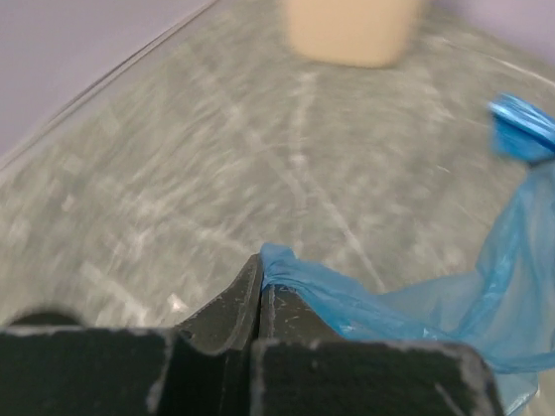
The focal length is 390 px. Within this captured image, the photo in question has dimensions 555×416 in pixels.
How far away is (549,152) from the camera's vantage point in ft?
1.649

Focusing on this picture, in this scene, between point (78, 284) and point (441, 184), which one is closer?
point (78, 284)

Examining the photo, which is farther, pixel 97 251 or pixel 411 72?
pixel 411 72

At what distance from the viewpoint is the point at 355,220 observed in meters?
0.469

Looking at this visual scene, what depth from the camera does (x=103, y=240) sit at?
465mm

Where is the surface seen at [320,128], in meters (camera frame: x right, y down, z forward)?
(0.058, -0.107, 0.528)

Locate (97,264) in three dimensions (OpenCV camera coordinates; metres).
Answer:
(-0.209, 0.066, 0.452)

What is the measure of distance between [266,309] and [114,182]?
1.507 ft

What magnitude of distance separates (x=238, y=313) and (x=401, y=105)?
51.6cm

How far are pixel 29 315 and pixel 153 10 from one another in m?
0.449

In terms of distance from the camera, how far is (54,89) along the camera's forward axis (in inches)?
21.16

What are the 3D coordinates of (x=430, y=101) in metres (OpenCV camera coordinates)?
(0.215, -0.149, 0.545)

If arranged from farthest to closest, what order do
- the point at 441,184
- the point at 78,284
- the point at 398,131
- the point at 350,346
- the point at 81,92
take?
the point at 81,92, the point at 398,131, the point at 441,184, the point at 78,284, the point at 350,346

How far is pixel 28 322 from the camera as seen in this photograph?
409 mm

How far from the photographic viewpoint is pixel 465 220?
0.466 meters

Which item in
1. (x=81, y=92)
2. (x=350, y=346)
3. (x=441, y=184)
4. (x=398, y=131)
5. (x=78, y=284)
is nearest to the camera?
(x=350, y=346)

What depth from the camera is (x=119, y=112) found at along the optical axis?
0.546 m

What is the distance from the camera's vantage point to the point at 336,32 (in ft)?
1.698

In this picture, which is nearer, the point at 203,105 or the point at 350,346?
the point at 350,346

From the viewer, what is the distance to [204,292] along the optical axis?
17.13 inches

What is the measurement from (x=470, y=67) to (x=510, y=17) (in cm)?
12.1

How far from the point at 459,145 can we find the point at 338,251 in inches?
8.86

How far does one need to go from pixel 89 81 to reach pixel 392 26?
17.01 inches
